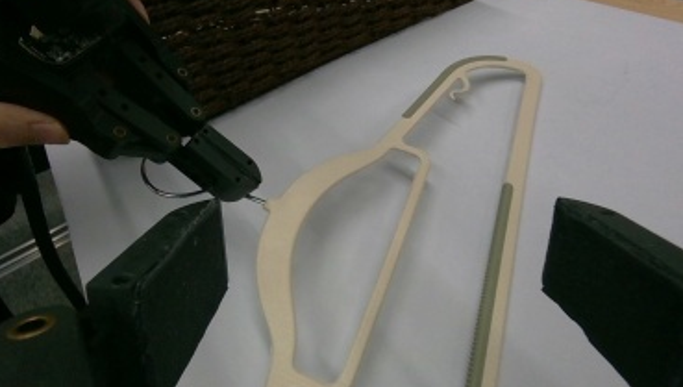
**Does point (193, 317) lie farther from the camera than point (317, 178)?**
no

**Need to know if point (617, 173) is further from the camera than point (200, 73).**
no

**I'd like the distance from the camera to point (217, 384). Report lengths in centimeters. Digits only.**
19

**How much extra depth does point (583, 97) have over point (184, 221) in centimeters? Digits only.**
21

